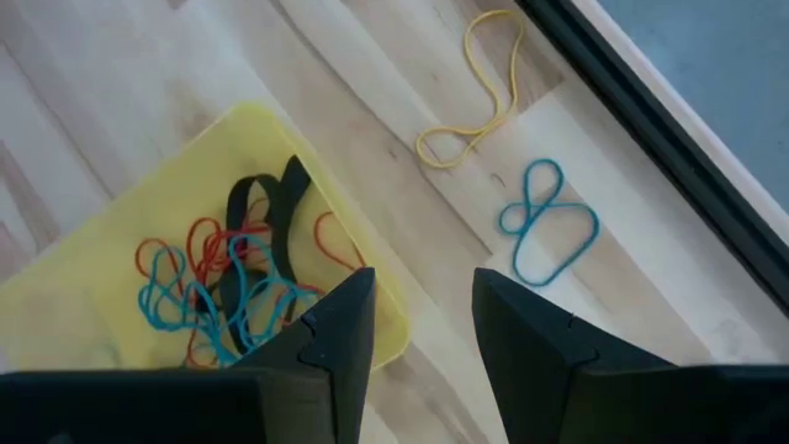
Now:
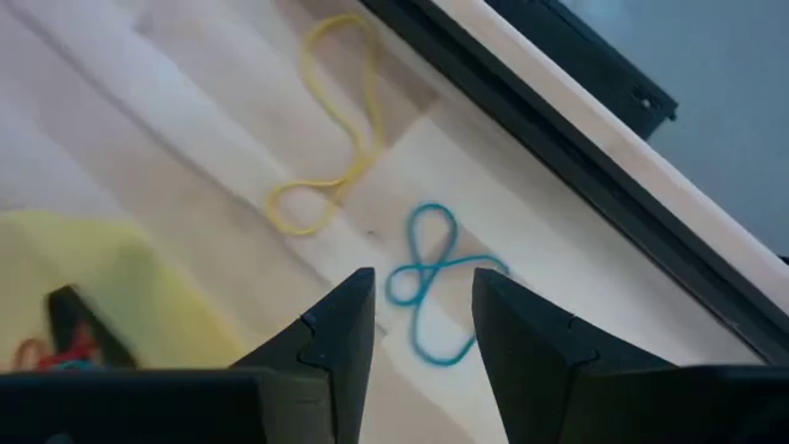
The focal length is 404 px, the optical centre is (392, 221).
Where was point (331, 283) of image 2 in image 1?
[455, 208]
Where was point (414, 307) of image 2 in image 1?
[518, 237]
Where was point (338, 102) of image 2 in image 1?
[486, 73]
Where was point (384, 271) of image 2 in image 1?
[499, 206]
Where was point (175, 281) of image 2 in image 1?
[330, 190]
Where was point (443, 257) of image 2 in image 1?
[548, 200]
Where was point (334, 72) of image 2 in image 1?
[487, 50]
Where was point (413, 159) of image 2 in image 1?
[537, 124]
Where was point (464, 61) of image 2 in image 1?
[594, 54]
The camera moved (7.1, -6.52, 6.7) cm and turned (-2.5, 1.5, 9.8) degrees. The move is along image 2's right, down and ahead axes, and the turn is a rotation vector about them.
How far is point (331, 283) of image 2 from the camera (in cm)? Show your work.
Match in image 1: (455, 208)
Lens distortion: small
With the camera's turn undone = (455, 208) rotated by (2.5, -1.5, -9.8) degrees = (440, 181)
Shift in x = 440 − 331 = 109 px
Pixels from centre = 440 − 392 = 48 px
Depth = (focal length × move right − pixels from centre × move ahead) / shift = (404 × 7.1 − 48 × 6.7) / 109 = (2868.4 − 321.6) / 109 = 2546.8 / 109 = 23.4 cm
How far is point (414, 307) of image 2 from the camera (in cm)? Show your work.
Match in image 1: (518, 237)
Lens distortion: small
With the camera's turn undone = (518, 237) rotated by (2.5, -1.5, -9.8) degrees = (506, 199)
Shift in y = 199 − 307 = -108 px
Pixels from centre = 199 − 221 = -22 px
Depth = (focal length × move down − pixels from centre × move ahead) / shift = (404 × (-6.52) − (-22) × 6.7) / (-108) = (-2634.08 − (-147.4)) / (-108) = -2486.68 / (-108) = 23.0 cm
